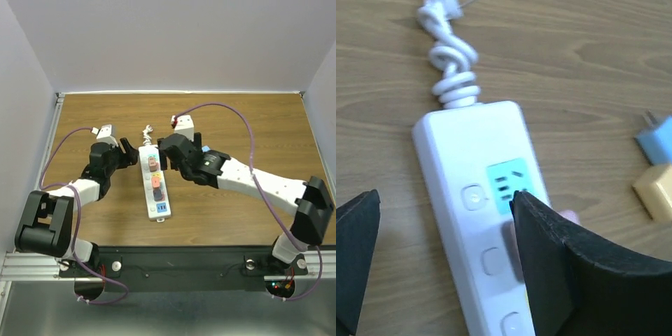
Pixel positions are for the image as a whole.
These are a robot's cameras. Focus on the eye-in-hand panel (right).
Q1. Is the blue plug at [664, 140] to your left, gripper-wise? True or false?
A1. False.

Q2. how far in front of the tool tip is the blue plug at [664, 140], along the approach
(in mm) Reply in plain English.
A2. Along the tool axis, the blue plug at [664, 140] sits beyond the tool tip by 137 mm.

